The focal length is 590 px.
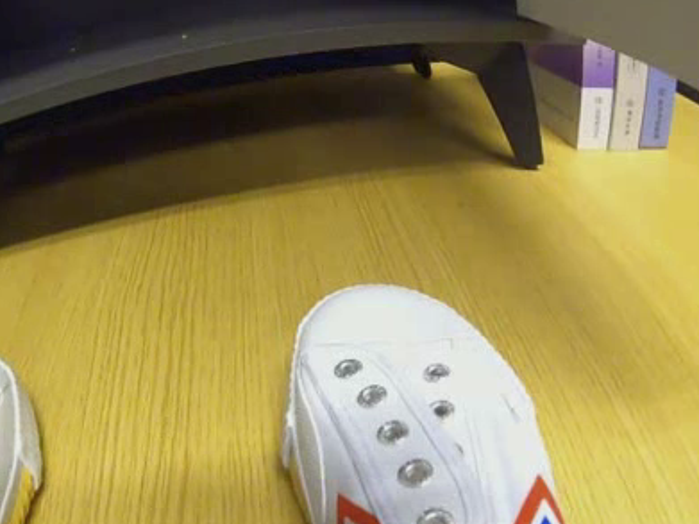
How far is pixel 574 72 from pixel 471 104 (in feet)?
0.406

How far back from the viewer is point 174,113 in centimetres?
55.8

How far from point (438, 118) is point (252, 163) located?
0.168 metres

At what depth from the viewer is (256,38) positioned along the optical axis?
0.300m

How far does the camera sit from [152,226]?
14.84 inches

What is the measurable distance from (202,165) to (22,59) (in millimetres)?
204

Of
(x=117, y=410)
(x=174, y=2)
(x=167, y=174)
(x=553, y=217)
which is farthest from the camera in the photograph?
(x=174, y=2)

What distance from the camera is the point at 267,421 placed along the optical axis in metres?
0.237

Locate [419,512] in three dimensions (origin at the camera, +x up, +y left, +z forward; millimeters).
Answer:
(-77, -22, 145)

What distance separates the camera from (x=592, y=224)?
13.60 inches

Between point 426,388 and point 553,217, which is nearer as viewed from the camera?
point 426,388

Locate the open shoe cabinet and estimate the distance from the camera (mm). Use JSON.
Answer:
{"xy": [168, 4], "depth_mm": 499}

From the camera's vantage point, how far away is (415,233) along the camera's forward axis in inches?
13.51

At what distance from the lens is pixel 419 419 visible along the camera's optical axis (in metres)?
0.173

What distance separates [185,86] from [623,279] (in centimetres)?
49.3

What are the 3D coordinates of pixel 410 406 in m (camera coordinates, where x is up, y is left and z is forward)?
(-0.052, -0.020, 0.177)

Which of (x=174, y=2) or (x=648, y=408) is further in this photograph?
(x=174, y=2)

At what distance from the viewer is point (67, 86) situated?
0.285 meters
